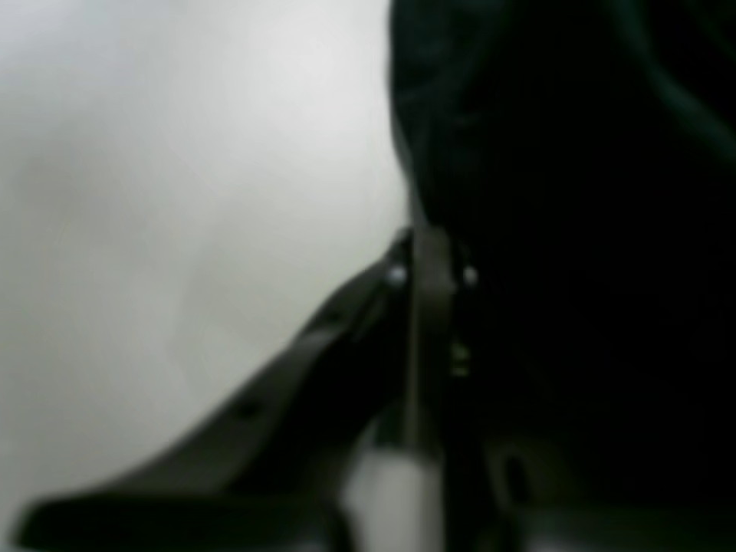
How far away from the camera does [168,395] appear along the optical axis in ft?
0.34

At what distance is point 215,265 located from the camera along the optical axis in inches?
4.28

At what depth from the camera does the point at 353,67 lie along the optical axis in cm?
11.7

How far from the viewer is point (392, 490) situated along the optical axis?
0.342 feet

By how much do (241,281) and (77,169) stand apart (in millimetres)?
46

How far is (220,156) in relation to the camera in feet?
0.37

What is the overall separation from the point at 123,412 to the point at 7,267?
42 millimetres

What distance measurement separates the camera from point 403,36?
0.387 feet

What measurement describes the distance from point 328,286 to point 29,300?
0.07 m

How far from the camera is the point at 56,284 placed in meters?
0.11

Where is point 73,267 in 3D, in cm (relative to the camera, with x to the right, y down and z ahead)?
(-6.8, -0.2, 10.6)

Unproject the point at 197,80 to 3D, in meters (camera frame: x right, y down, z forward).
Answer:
(-0.043, -0.050, 0.113)

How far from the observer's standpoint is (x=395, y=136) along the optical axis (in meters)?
0.12

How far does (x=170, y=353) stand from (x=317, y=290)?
3.7 cm

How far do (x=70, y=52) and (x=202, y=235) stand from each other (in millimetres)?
55

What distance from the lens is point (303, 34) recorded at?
117 mm

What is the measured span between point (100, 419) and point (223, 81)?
0.09 metres

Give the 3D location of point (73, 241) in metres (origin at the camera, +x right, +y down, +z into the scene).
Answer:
(-0.068, -0.008, 0.107)
